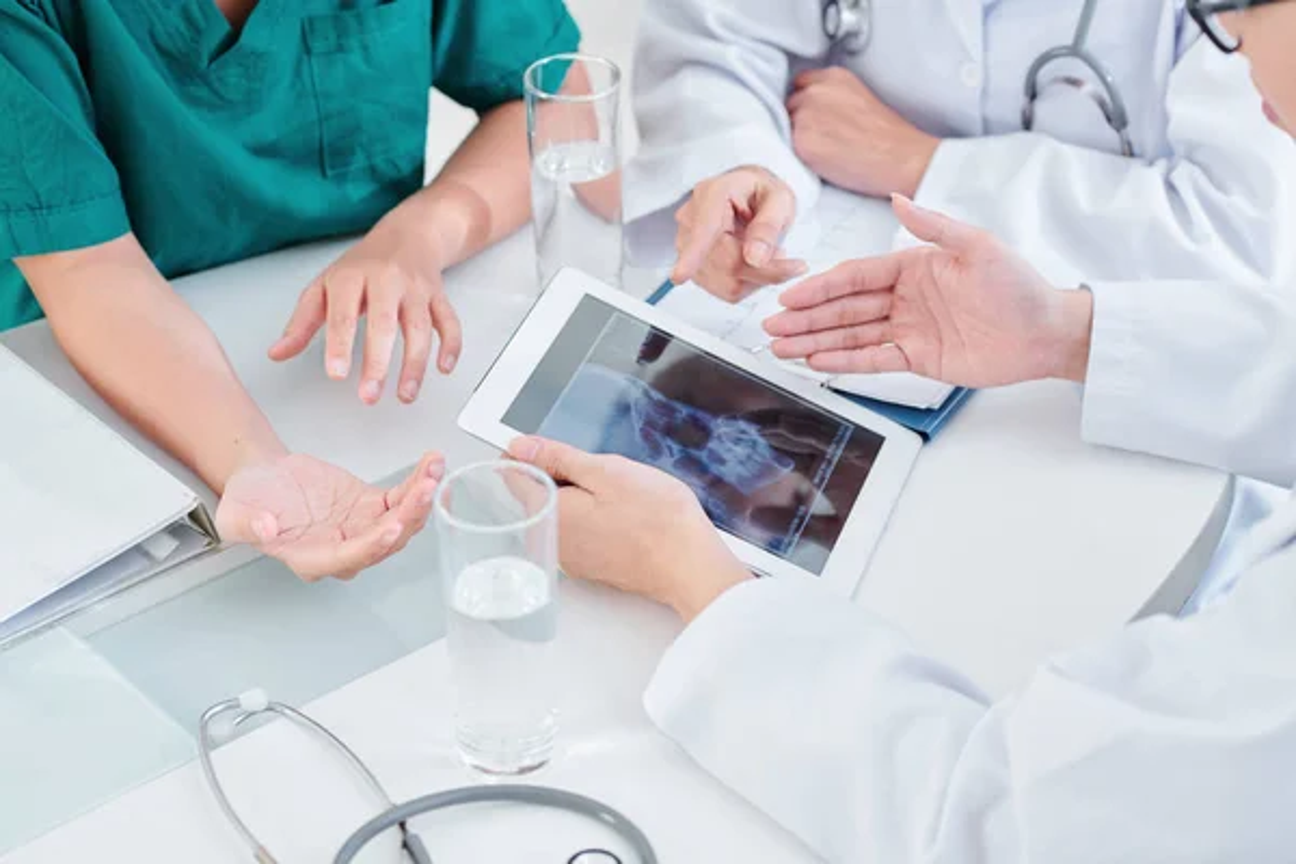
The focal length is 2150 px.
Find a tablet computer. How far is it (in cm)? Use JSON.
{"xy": [703, 426], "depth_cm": 120.9}
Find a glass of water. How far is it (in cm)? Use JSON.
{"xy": [502, 612], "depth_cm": 103.4}
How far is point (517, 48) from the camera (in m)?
1.517
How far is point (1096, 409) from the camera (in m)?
1.227
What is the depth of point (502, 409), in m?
1.176
